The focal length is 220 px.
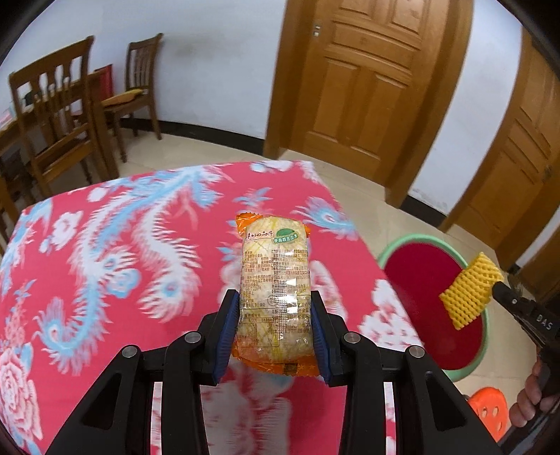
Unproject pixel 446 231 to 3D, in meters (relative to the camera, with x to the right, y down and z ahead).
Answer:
(1.184, 0.010, 1.227)

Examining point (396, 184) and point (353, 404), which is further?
point (396, 184)

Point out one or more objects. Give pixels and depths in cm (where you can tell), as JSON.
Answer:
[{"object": "yellow netting", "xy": [469, 289]}, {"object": "bin", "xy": [421, 277], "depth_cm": 36.4}, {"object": "red flowered tablecloth", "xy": [113, 252], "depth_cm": 19.2}]

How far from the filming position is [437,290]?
1.145 feet

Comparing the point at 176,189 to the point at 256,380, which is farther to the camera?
the point at 176,189

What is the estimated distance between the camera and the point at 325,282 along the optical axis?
0.21m

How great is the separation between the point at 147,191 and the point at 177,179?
0.05 meters

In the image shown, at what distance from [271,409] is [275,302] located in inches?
3.94

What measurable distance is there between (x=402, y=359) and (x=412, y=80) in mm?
1492

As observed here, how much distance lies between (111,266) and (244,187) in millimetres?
201

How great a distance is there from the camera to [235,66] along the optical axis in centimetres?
109.1

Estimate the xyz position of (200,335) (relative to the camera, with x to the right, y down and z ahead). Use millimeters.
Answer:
(-30, 41, 73)

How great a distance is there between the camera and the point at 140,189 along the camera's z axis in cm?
26.9

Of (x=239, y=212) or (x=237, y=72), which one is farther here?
(x=237, y=72)

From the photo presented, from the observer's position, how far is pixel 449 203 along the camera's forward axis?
1.12 metres

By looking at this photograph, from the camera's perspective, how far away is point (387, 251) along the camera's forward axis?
30.2cm

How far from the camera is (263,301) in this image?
108mm

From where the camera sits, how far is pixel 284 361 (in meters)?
0.10
